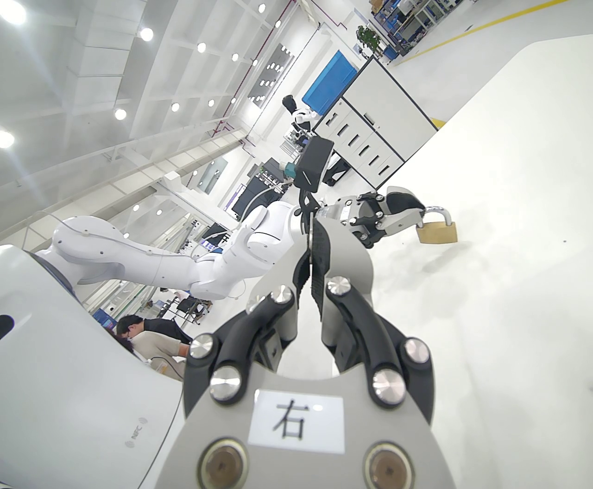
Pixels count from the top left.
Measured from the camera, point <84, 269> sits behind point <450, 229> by 0.151 m.
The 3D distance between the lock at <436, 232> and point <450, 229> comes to 0.016 m.
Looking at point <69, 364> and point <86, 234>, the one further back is point <86, 234>.
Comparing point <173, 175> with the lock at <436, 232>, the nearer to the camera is the lock at <436, 232>.
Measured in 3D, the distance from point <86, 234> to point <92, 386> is 0.290 m.
